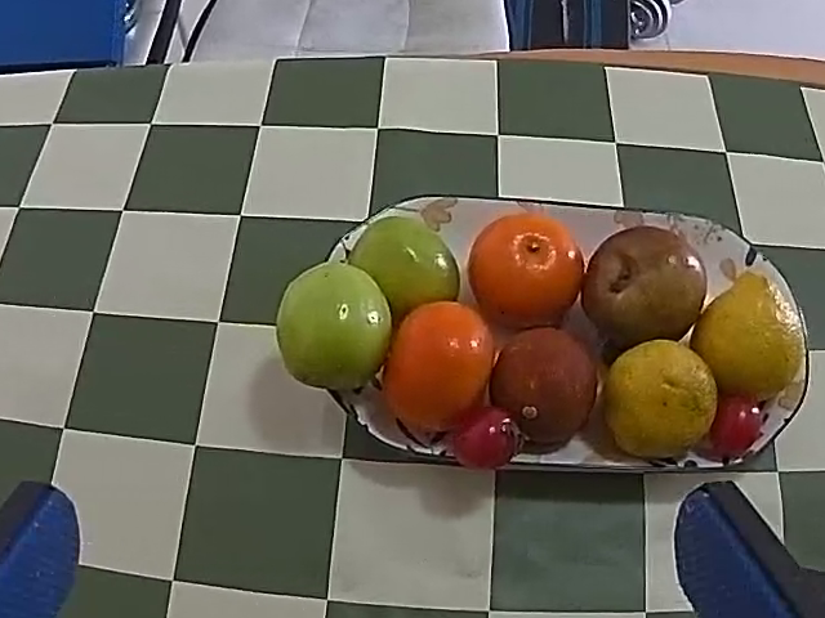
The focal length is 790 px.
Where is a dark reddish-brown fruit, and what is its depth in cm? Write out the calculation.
Pixel: (543, 380)
Endpoints: (509, 341), (585, 425)
Apparent size = sqrt((585 - 509)^2 + (425 - 341)^2) = 113 px
Real size: about 5.5 cm
Distance from the camera = focal length * real size / apparent size = 790 * 5.5 / 113 = 38.5 cm
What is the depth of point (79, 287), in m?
0.47
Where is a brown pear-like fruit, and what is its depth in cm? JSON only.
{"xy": [643, 281], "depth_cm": 38.0}
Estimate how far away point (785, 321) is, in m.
0.36
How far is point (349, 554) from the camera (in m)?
0.38
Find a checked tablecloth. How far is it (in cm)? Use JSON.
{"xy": [237, 616], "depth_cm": 36.3}
